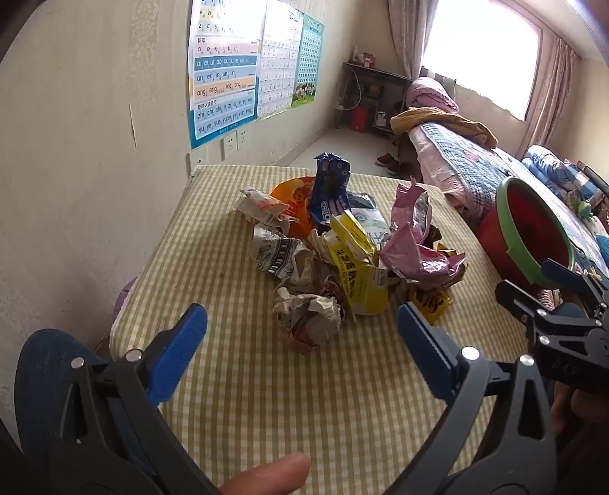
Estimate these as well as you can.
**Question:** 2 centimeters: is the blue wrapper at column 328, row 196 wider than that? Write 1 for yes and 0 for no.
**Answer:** 1

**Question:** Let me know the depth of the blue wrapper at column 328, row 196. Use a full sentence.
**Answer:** The range from the camera to the blue wrapper at column 328, row 196 is 307 millimeters.

